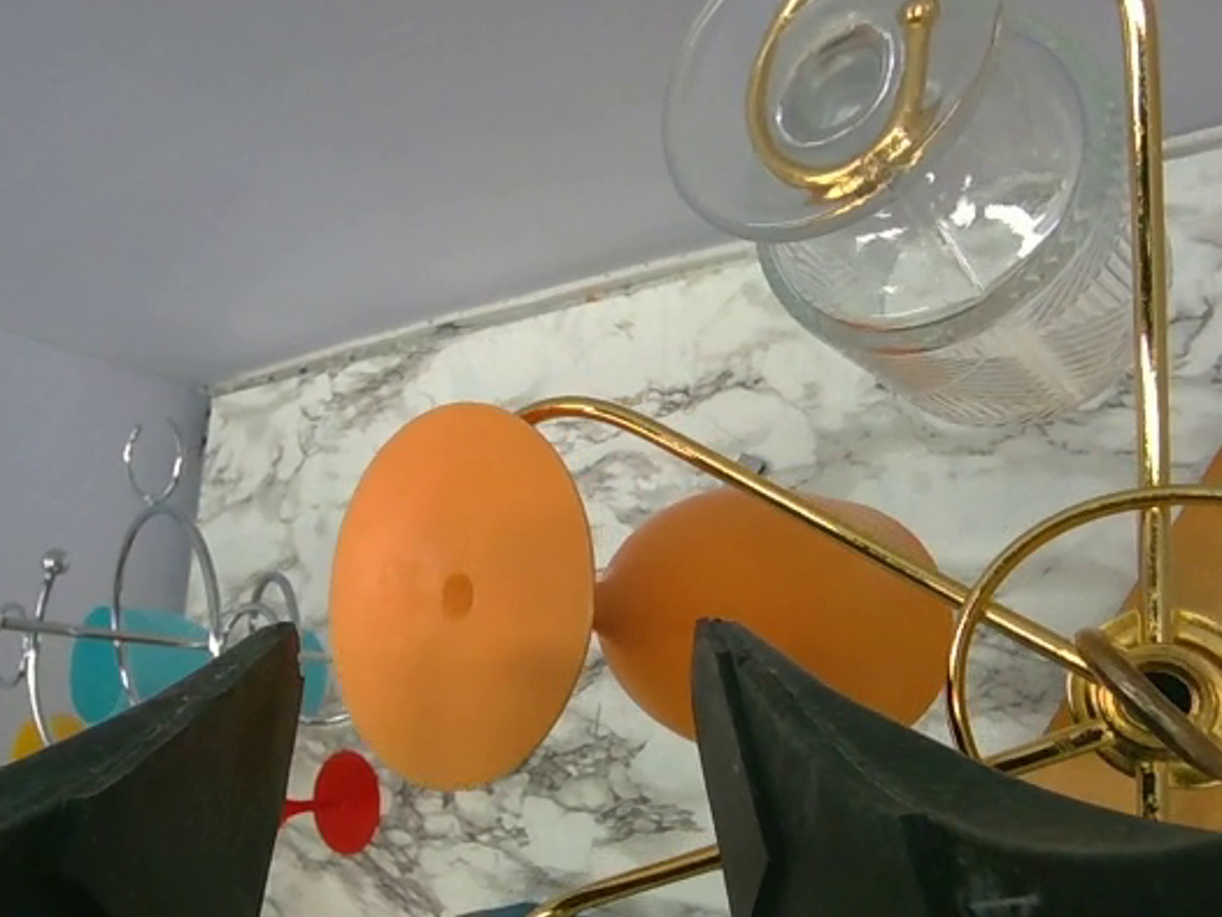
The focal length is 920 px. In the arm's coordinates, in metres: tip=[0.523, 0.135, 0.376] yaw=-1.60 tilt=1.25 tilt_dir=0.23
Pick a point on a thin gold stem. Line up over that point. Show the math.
Thin gold stem: pixel (583, 901)
Going straight down, the gripper lands at: (548, 651)
Error right in the picture ≈ -0.005 m (measured parallel to the ground, though from here the point appears right of the landing spot)
Error up in the picture ≈ -0.042 m
Picture right, in the arm's axes = (cos(yaw), sin(yaw)) = (cos(-1.60), sin(-1.60)) = (-0.029, -1.000)
Picture up, in the arm's axes = (-sin(yaw), cos(yaw)) = (1.000, -0.029)
Move = error right * picture right + error up * picture up = -0.005 * (-0.029, -1.000) + (-0.042) * (1.000, -0.029) = (-0.042, 0.006) m
Goal = tip + move = (0.523, 0.135) + (-0.042, 0.006) = (0.481, 0.141) m
Distance to move = sqrt((-0.042)^2 + 0.006^2) = 0.042 m
Lined up before the move (within 0.02 m)? 0.042 >= 0.02, so no
